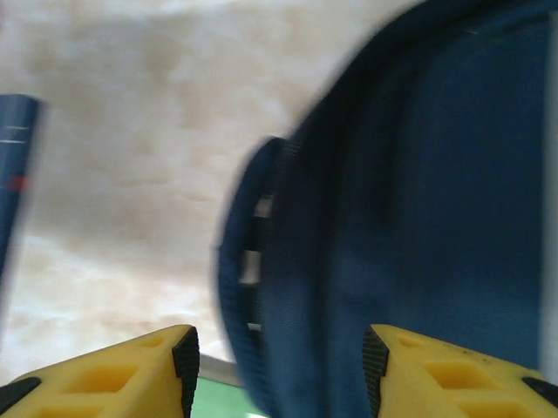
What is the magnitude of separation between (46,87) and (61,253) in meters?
0.155

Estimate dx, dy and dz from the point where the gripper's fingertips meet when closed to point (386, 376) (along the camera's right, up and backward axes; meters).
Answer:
(0.023, -0.001, 0.018)

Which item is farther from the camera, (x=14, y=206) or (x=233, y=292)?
(x=233, y=292)

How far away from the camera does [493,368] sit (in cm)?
6.6

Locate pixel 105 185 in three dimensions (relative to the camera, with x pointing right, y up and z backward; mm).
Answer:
(-146, 23, -286)

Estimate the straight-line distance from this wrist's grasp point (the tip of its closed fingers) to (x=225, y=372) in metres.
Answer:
0.170

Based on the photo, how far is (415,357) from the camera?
71mm

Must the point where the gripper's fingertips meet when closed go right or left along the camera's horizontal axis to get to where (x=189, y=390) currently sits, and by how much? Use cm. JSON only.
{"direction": "left", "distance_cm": 2.4}

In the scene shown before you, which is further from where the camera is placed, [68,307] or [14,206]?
[68,307]

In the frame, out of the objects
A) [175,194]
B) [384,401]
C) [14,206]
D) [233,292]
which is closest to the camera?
[384,401]

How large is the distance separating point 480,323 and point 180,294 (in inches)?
7.70

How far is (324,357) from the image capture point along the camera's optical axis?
0.183 metres

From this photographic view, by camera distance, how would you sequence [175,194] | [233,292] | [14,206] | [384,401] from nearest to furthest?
1. [384,401]
2. [14,206]
3. [233,292]
4. [175,194]

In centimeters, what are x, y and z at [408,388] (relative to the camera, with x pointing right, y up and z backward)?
(2.4, -3.3, -6.3)

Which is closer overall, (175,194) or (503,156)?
(503,156)

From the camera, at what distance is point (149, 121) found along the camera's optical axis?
0.910 feet

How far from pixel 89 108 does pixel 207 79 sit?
11.5 centimetres

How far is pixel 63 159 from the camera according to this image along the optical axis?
0.301 metres

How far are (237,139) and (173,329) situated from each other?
0.187 m

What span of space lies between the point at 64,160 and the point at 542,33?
0.351m

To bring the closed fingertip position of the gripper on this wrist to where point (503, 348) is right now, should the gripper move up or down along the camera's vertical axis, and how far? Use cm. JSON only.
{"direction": "down", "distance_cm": 3.1}

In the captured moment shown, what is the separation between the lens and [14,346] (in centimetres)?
30.2

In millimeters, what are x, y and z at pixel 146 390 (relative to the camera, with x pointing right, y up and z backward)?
(-24, -33, -63)

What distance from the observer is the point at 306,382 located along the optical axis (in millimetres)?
183

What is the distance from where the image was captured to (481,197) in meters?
0.172

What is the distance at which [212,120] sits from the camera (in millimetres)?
261

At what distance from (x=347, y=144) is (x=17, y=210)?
0.528ft
